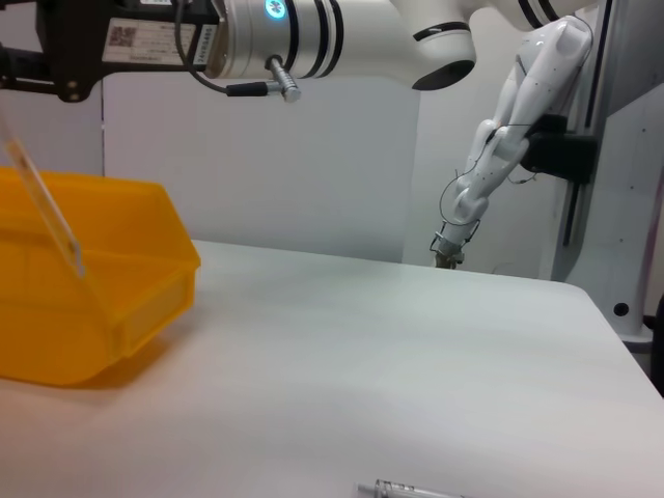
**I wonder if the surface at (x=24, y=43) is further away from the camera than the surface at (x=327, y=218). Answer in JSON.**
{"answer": false}

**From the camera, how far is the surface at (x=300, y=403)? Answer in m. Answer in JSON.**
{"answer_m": 0.430}

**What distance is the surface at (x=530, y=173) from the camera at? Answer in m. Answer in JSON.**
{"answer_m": 2.295}

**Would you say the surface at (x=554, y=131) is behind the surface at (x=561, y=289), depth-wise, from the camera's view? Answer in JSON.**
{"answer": true}

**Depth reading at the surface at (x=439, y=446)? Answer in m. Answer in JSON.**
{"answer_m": 0.393}

